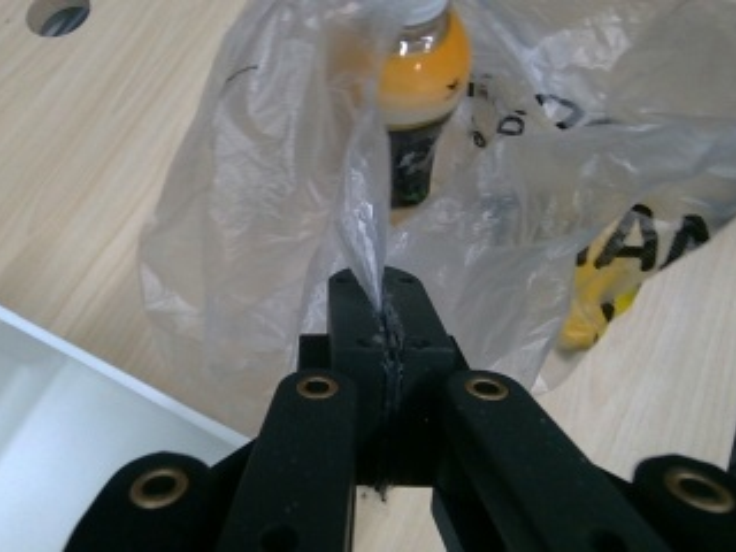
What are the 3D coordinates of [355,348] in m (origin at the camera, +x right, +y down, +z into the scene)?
(-0.002, 0.012, 0.082)

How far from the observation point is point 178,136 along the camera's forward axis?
12.90 inches

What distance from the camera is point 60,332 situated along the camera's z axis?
0.922 feet

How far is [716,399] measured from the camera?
0.285 meters

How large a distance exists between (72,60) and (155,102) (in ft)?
0.254

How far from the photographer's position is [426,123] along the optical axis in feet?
0.668

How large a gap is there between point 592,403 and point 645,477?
24.2cm

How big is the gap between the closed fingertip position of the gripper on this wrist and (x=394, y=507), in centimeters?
18.4

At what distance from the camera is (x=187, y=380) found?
0.905 ft

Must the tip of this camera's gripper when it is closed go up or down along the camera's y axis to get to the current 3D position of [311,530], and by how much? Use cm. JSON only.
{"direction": "down", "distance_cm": 1.8}

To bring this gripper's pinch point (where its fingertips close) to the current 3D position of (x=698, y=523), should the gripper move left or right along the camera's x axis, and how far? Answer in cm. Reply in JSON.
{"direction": "right", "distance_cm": 3.4}

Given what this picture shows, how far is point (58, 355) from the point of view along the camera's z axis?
27.1 centimetres

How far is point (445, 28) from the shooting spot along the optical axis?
18.4 centimetres

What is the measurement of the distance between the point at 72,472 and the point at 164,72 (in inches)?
10.55

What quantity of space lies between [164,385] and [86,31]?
276 millimetres

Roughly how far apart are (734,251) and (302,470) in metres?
0.343

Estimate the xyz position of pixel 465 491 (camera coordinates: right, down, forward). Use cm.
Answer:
(1.4, 3.1, 7.2)

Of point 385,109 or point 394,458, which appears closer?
point 394,458

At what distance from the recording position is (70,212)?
30.6cm

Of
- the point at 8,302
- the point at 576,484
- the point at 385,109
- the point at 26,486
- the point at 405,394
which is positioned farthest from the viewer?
the point at 8,302

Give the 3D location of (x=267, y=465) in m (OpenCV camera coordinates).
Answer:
(-0.012, 0.022, 0.057)

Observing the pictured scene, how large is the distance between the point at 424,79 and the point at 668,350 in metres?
0.214

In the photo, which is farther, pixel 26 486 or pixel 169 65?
pixel 169 65

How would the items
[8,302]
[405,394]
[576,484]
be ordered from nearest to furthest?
1. [576,484]
2. [405,394]
3. [8,302]

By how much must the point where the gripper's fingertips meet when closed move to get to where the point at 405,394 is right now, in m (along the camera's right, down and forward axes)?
(0.006, 0.012, -0.032)

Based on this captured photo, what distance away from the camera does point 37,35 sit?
35.3 cm

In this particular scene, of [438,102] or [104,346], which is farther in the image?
[104,346]
